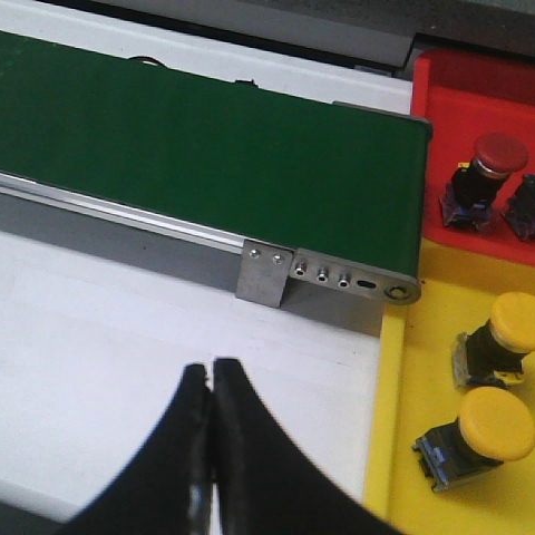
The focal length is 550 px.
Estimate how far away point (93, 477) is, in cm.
32.9
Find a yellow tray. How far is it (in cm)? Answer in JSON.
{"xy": [521, 496], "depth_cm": 33.0}
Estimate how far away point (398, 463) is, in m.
0.339
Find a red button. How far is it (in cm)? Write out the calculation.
Position in the image: (502, 153)
Opposite edges: (475, 152), (527, 152)
Size in the image = 527 - 475 = 52 px
Real size: about 3.6 cm
Distance = focal length * real size / size in the image = 550 * 3.6 / 52 = 38.1 cm
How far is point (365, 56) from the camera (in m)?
0.573
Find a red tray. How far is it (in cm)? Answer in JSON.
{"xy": [472, 95], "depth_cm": 55.3}
